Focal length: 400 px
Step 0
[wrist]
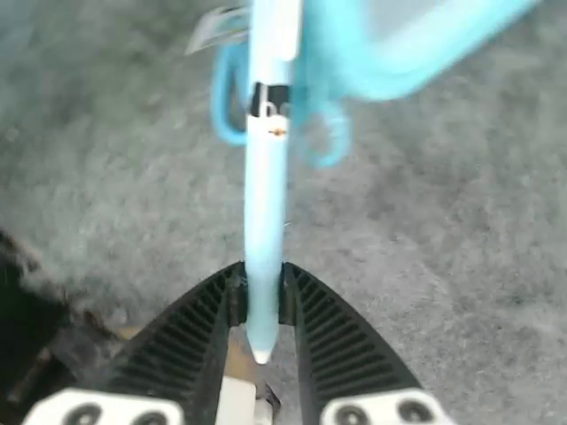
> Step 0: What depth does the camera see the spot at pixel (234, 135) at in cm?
19.3 centimetres.
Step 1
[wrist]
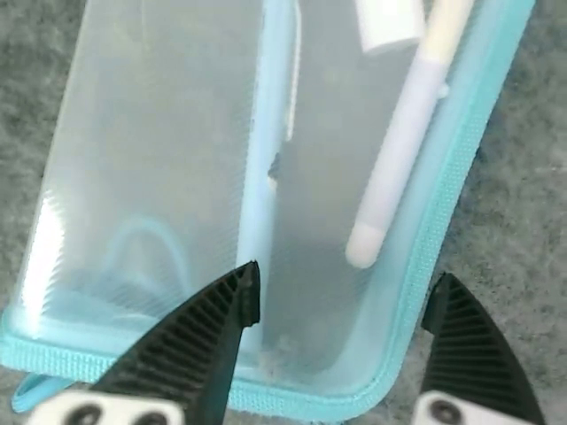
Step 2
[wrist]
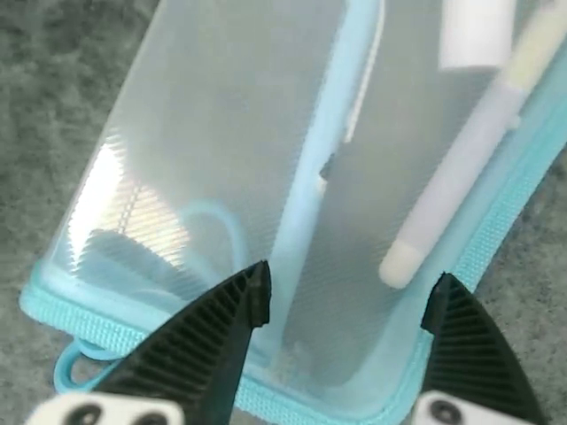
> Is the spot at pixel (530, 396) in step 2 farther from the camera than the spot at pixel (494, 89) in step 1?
No.
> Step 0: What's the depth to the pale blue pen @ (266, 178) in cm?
11.1 centimetres.
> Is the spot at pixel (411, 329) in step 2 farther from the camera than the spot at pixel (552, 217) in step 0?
No.
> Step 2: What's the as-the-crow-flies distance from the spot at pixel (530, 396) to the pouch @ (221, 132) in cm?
10.8 centimetres.
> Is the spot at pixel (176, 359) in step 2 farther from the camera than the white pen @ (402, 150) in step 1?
No.
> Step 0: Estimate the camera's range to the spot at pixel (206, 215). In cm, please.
21.1 centimetres.
